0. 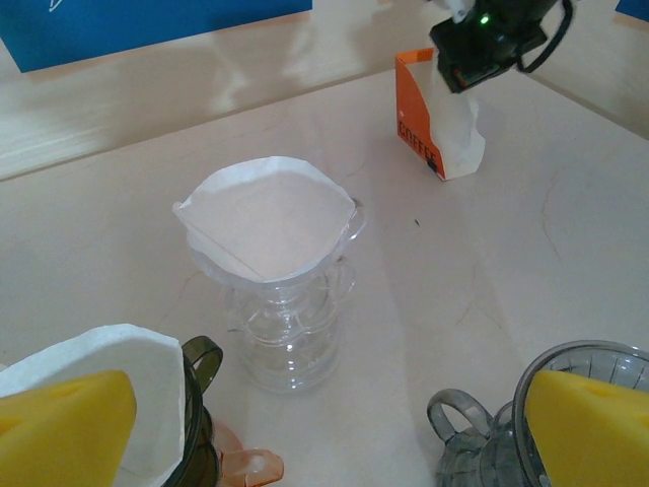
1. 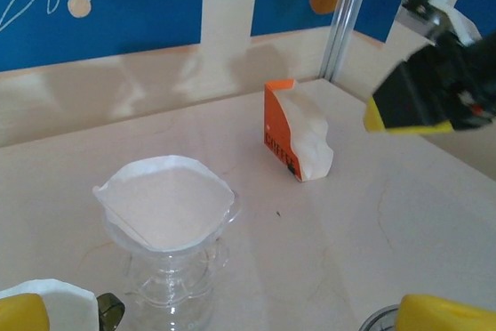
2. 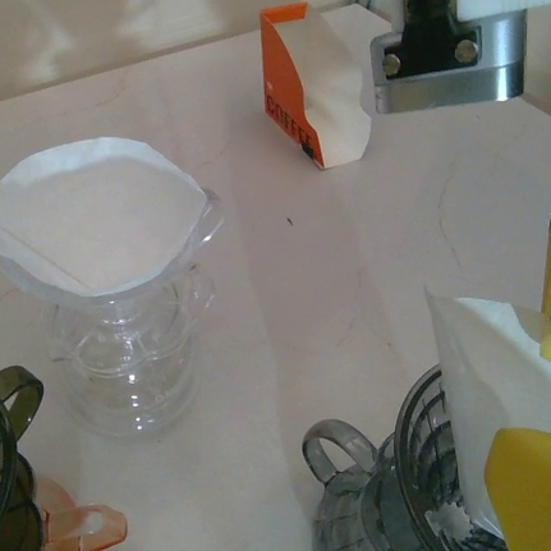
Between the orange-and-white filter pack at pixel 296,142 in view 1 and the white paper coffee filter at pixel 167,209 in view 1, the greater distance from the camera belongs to the orange-and-white filter pack.
